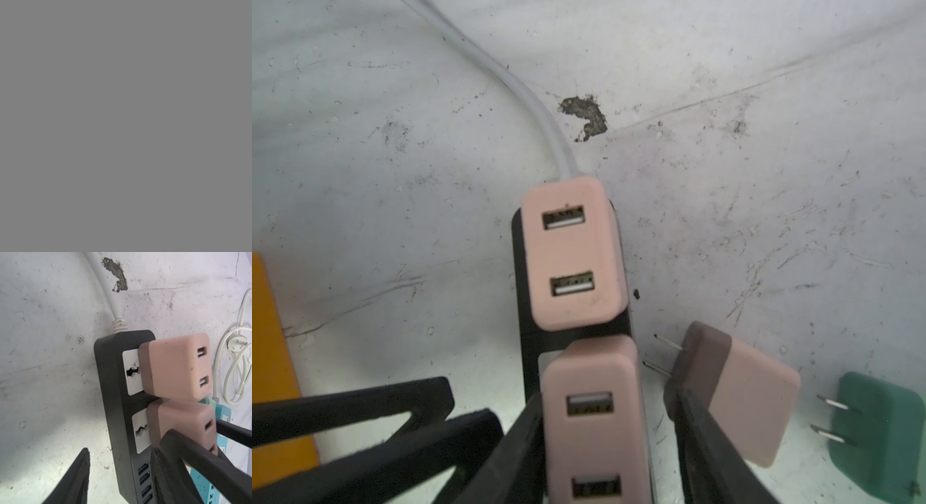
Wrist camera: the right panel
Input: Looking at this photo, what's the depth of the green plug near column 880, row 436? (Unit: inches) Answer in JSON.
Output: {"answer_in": 4.2}
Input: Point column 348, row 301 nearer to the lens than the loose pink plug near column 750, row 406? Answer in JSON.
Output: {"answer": false}
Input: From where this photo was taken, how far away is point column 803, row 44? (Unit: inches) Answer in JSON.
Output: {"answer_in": 6.0}
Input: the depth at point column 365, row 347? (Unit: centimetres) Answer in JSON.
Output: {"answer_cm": 17.4}
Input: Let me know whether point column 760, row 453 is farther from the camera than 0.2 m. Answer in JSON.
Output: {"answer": false}
